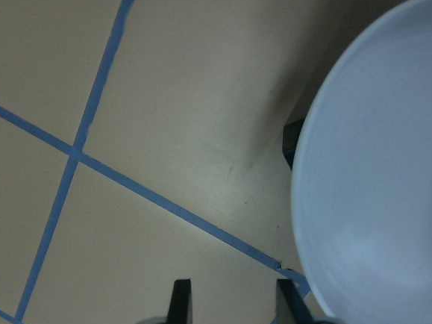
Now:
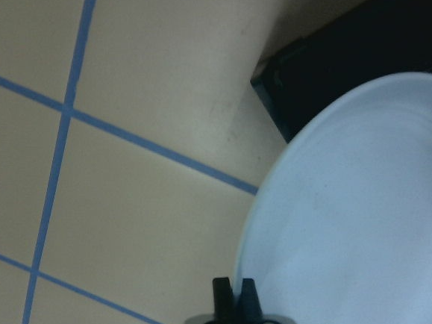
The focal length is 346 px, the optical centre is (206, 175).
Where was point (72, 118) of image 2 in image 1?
[80, 162]
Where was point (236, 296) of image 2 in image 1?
on the gripper
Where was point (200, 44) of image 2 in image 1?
[225, 100]
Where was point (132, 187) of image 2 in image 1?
[134, 242]
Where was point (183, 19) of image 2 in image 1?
[210, 73]
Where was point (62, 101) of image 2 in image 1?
[71, 144]
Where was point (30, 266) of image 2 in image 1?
[13, 316]
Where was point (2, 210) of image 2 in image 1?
out of view
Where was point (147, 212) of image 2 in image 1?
[148, 272]
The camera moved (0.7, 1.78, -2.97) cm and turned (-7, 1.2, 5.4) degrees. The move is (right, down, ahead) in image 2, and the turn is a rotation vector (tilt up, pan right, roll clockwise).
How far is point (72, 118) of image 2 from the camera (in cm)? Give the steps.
Same point in image 1: (80, 162)
Lens distortion: small
Corrected for the turn = (80, 162) rotated by (7, -1.2, -5.4) degrees = (68, 132)
Parallax in y = 132 - 118 = 14 px
Pixels from centre = 132 - 175 = -43 px
Depth = (focal length × move down - pixels from centre × move ahead) / parallax = (346 × 1.78 - (-43) × (-2.97)) / 14 = (615.88 - 127.71) / 14 = 488.17 / 14 = 34.9 cm
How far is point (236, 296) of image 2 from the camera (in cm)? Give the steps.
Same point in image 1: it moves with the camera, so can't triangulate
Depth by eye ≈ 14.0 cm
